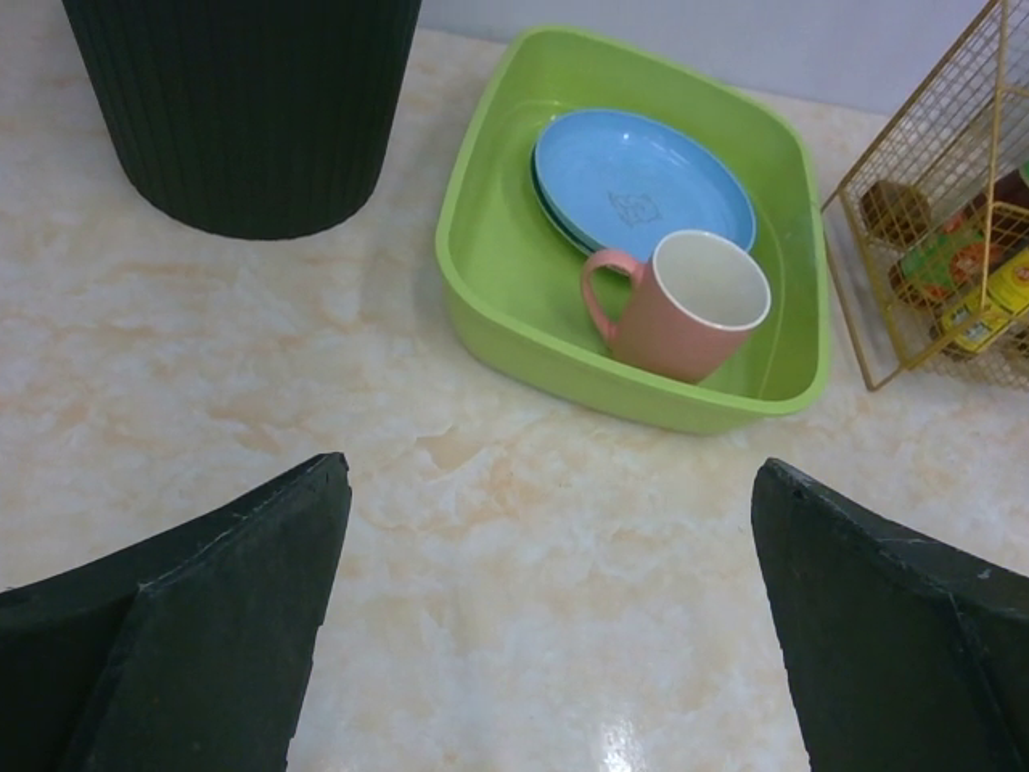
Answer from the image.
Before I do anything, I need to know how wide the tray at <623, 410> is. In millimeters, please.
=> ~280 mm
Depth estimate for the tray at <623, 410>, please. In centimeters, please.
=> ~46.4 cm
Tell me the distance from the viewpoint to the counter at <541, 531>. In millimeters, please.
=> ~427 mm
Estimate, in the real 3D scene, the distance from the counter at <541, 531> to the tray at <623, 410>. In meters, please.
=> ~0.098 m
